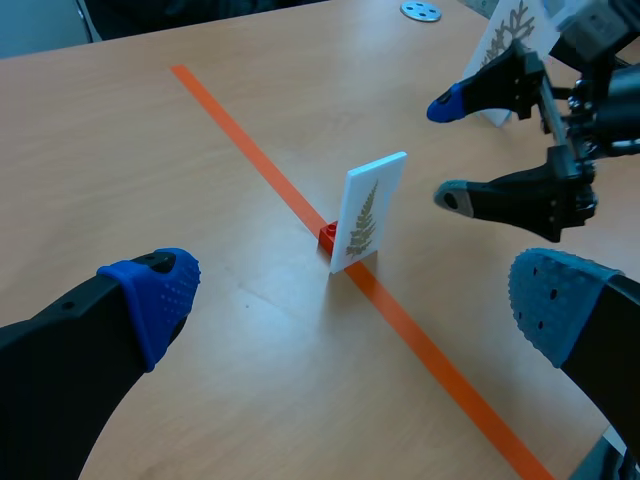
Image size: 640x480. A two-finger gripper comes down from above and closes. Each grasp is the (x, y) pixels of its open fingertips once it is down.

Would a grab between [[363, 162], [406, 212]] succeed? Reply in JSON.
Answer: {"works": true}

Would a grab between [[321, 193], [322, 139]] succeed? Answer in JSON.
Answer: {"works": false, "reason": "finger_hits_object"}

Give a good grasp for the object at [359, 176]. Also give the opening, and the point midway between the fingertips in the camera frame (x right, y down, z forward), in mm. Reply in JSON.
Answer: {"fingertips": [[329, 207], [404, 175]], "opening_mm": 75, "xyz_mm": [35, -44, 304]}

